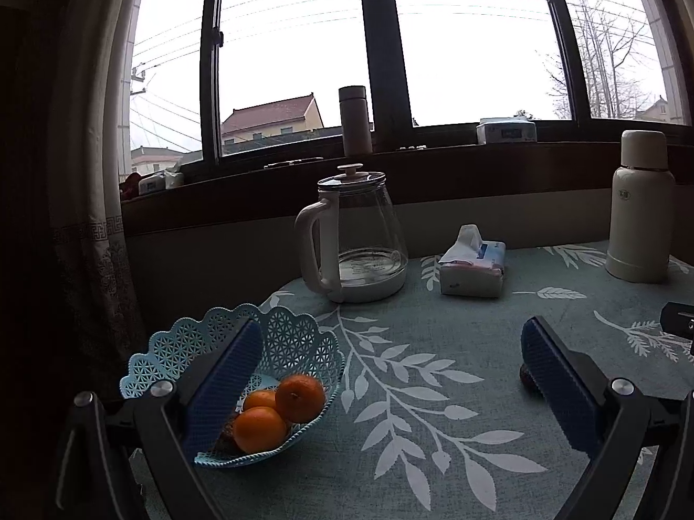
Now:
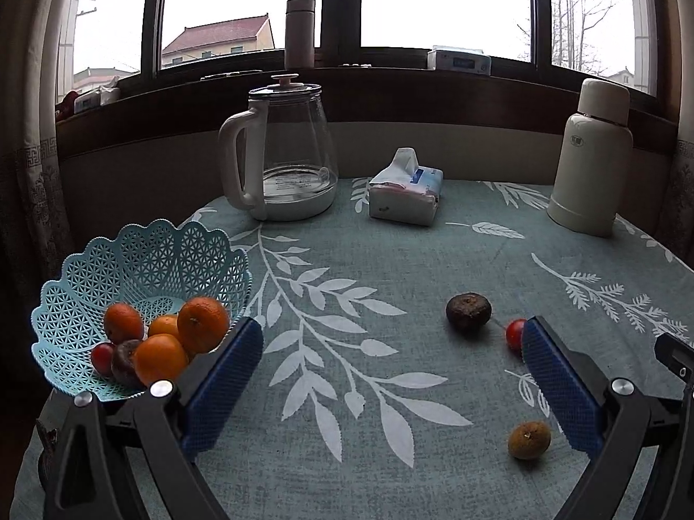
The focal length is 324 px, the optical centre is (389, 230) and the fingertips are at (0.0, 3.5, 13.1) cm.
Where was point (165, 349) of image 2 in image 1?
[264, 419]
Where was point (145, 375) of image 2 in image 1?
[243, 442]
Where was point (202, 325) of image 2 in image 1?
[301, 399]
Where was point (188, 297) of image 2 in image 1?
[277, 374]
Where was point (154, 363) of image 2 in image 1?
[253, 431]
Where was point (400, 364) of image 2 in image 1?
[481, 424]
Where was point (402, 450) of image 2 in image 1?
[485, 497]
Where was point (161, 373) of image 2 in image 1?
[260, 441]
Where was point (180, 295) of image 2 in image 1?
[268, 372]
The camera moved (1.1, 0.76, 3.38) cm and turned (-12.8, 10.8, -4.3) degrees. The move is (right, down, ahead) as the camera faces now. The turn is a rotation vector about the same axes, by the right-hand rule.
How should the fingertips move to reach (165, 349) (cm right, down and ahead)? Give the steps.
Same point in image 1: (264, 419)
Lens distortion: too large to triangulate
Depth by eye: about 16.1 cm
Right of the camera: about -14.5 cm
Down from the camera: about 7.7 cm
Offset = (right, down, depth) - fingertips = (-14.5, 7.7, 16.1) - (0.0, 3.5, 13.1) = (-14.5, 4.2, 3.0) cm
Between the fingers? no
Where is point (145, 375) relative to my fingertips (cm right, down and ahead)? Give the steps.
Same point in image 1: (243, 442)
Lens distortion: too large to triangulate
Depth by eye: about 14.8 cm
Right of the camera: about -15.8 cm
Down from the camera: about 9.4 cm
Offset = (right, down, depth) - fingertips = (-15.8, 9.4, 14.8) - (0.0, 3.5, 13.1) = (-15.8, 5.9, 1.7) cm
Between the fingers? no
